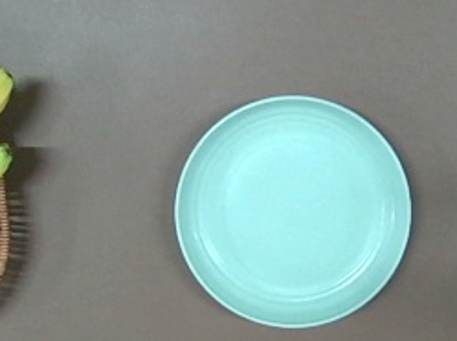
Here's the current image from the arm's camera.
width across the pale mint-green plate (centimeters) = 19.9
the pale mint-green plate range from camera (centimeters) = 61.9
